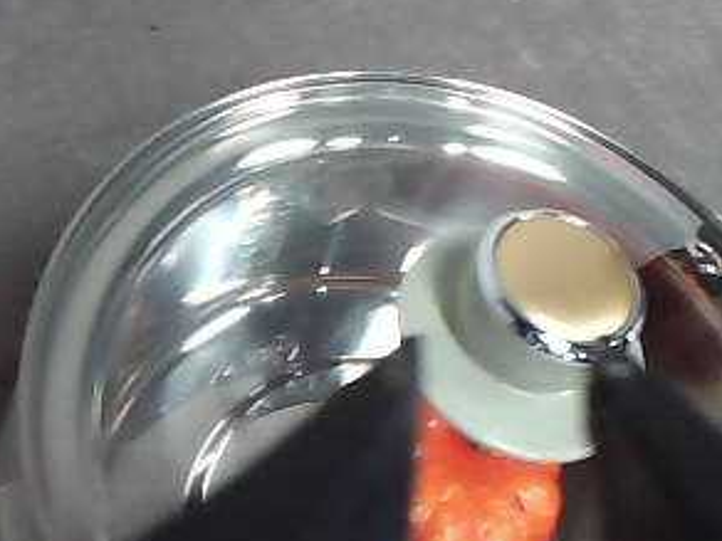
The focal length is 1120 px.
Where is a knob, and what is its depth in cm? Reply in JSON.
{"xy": [537, 307], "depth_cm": 26.4}
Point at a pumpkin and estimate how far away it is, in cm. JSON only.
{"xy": [480, 510], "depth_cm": 30.4}
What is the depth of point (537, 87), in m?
0.623
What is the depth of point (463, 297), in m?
0.270
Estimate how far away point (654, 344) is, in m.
0.366
